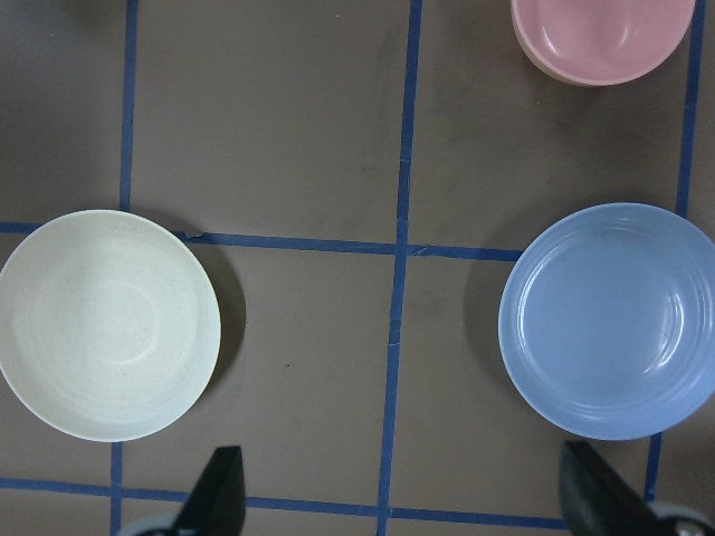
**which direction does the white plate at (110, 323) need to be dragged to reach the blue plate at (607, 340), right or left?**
right

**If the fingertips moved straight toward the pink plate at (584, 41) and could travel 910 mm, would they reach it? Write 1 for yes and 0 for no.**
1

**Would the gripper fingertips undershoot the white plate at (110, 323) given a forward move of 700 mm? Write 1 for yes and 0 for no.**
0

